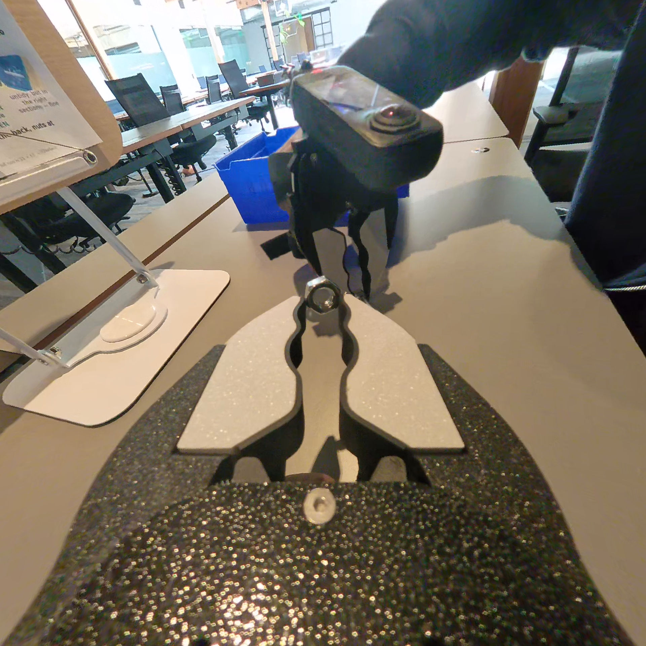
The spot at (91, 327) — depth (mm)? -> The distance between the lens and the spot at (91, 327) is 327mm.
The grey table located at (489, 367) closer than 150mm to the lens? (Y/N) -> N
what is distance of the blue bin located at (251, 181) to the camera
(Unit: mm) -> Seen from the camera, the blue bin located at (251, 181) lies at a depth of 418mm.
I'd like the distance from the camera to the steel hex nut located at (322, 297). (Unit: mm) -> In this image, the depth of the steel hex nut located at (322, 297) is roughly 135mm.
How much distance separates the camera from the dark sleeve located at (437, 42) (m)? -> Seen from the camera, the dark sleeve located at (437, 42) lies at a depth of 0.211m.
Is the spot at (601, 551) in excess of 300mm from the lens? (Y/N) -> N
